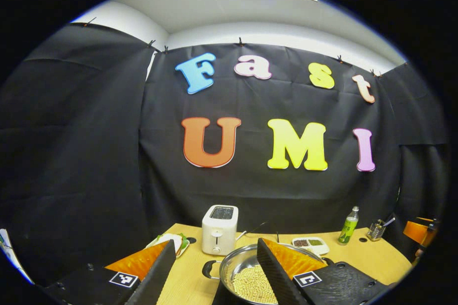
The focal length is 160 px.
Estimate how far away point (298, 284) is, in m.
0.055
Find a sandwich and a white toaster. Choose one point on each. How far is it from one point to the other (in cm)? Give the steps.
Sandwich: pixel (178, 239), depth ≈ 53.2 cm
White toaster: pixel (219, 228), depth ≈ 48.9 cm
Gap across the image ≈ 17.2 cm
Depth gap = 53.2 - 48.9 = 4.3 cm
Total distance = √(gap across the image² + depth gap²) = √(17.2² + 4.3²) = 17.7 cm
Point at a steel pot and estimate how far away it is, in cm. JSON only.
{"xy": [246, 268], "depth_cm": 35.5}
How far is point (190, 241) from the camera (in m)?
0.600
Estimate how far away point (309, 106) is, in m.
0.694
